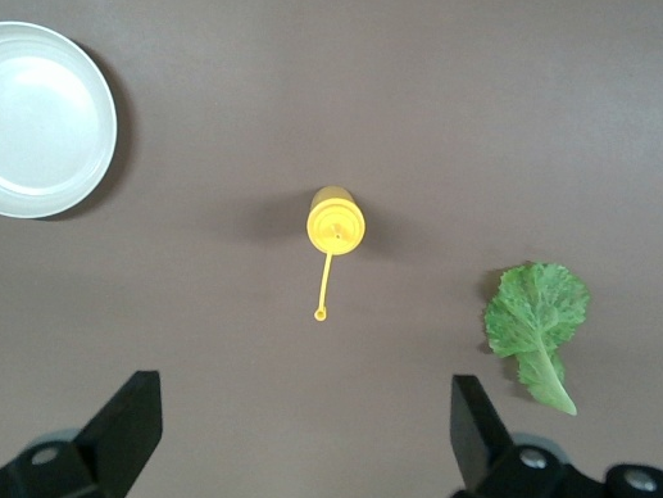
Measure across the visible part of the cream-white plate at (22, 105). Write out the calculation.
Real size ≈ 20.0 cm
Edge pixels: (23, 22), (23, 217)
Size in pixels = 217 - 22 = 195 px
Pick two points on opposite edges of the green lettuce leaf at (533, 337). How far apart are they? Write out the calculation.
Real size ≈ 14.1 cm
Edge pixels: (528, 387), (542, 263)
Size in pixels = √((542 - 528)² + (387 - 263)²) = 125 px
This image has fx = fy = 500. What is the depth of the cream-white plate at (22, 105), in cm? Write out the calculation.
Depth = focal length · real size / size in pixels = 500 · 20.0 / 195 = 51.3 cm
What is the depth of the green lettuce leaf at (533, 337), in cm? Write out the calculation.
Depth = focal length · real size / size in pixels = 500 · 14.1 / 125 = 56.4 cm
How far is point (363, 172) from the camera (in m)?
0.55
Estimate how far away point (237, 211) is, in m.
0.55
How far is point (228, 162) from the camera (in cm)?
54.1
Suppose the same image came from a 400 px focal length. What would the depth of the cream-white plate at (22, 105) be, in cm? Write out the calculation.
Depth = focal length · real size / size in pixels = 400 · 20.0 / 195 = 41.0 cm
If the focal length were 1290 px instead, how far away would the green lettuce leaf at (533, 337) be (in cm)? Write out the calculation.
Depth = focal length · real size / size in pixels = 1290 · 14.1 / 125 = 145.5 cm
